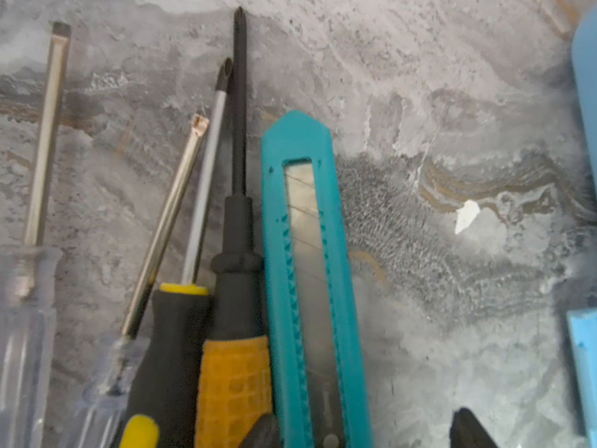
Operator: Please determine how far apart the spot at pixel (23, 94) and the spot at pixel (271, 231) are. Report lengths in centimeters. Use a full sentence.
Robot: The distance separating the spot at pixel (23, 94) and the spot at pixel (271, 231) is roughly 9.9 cm.
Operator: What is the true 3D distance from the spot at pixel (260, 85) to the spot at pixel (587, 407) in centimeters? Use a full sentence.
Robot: A straight line from the spot at pixel (260, 85) to the spot at pixel (587, 407) would be 15.4 cm long.
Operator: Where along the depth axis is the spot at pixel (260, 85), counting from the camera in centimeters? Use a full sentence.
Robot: From the lens, the spot at pixel (260, 85) is about 13.5 cm away.
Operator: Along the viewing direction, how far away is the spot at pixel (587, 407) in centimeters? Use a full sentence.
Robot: The spot at pixel (587, 407) appears at a camera distance of 10.2 cm.
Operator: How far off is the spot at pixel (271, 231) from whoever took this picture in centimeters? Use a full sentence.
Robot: From the viewpoint of this photo, the spot at pixel (271, 231) is 12.1 cm away.
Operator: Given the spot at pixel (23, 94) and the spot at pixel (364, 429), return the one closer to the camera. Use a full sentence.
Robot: Of the spot at pixel (23, 94) and the spot at pixel (364, 429), nearest the camera position is the spot at pixel (364, 429).
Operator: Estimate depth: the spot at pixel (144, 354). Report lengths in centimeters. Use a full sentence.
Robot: The picture puts the spot at pixel (144, 354) at a depth of 12.2 cm.
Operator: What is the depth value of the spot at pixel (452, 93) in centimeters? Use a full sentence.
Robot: The estimated depth of the spot at pixel (452, 93) from the camera is 12.7 cm.
